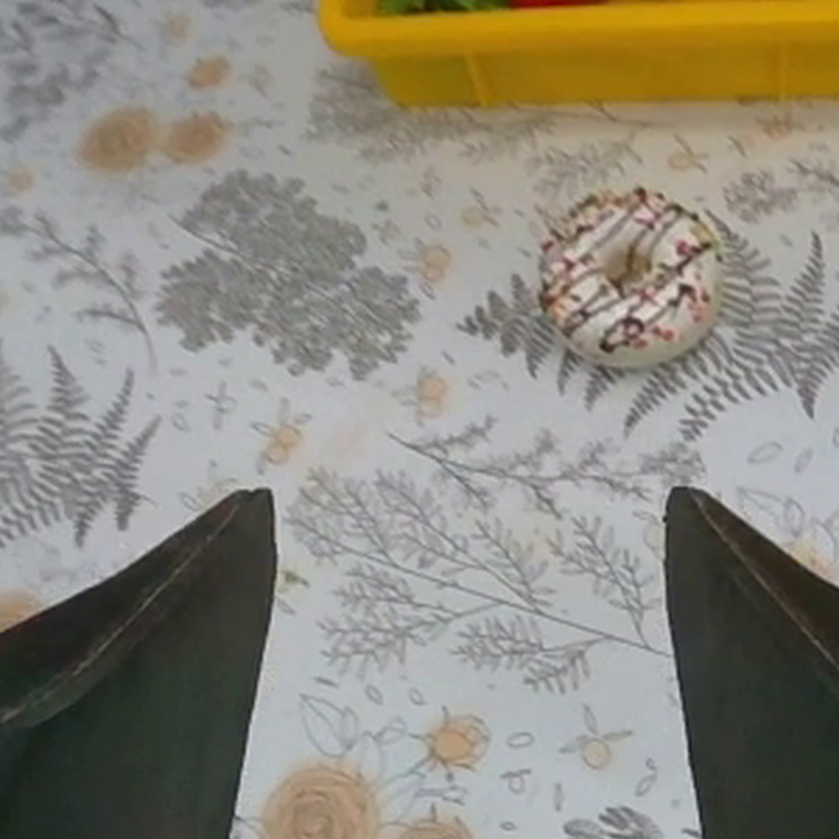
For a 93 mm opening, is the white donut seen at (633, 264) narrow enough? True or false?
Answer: true
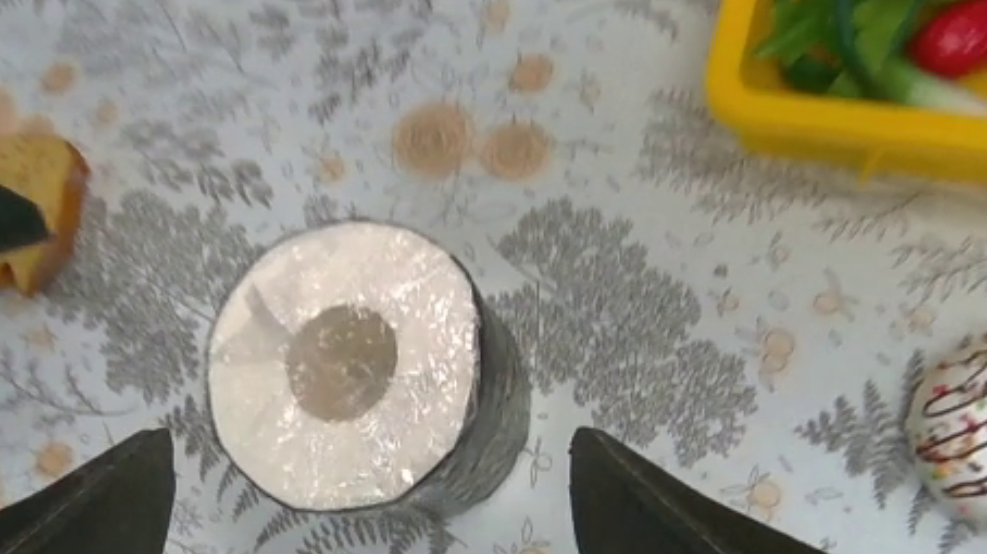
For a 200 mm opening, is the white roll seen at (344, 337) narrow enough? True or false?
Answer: true
